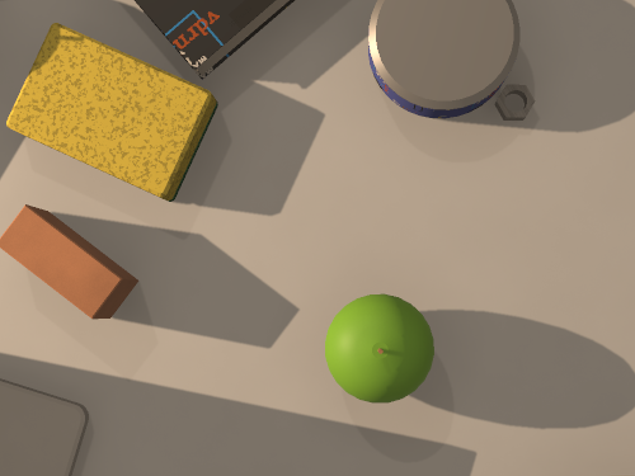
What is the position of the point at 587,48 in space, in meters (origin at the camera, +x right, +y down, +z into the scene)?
(0.159, -0.111, 0.589)

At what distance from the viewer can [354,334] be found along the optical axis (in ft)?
1.742

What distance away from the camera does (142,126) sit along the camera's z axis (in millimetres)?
569

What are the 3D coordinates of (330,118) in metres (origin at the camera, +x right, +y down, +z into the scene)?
(0.008, -0.071, 0.593)

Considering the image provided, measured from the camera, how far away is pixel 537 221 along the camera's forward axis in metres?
0.584

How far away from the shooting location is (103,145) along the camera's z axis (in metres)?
0.569

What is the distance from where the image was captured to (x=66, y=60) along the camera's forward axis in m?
0.573

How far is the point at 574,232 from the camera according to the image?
582 mm

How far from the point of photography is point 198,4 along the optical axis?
1.881ft

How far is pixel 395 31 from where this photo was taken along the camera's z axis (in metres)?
0.559

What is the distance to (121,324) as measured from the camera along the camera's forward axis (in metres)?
0.590

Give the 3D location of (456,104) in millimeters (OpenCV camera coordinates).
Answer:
(78, -75, 557)
